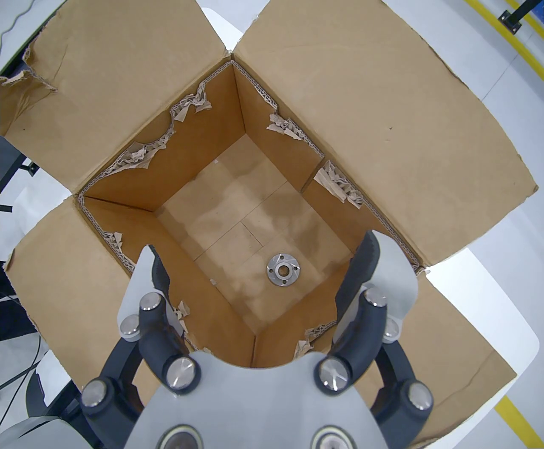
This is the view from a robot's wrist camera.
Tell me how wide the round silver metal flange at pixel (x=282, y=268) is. 5.5cm
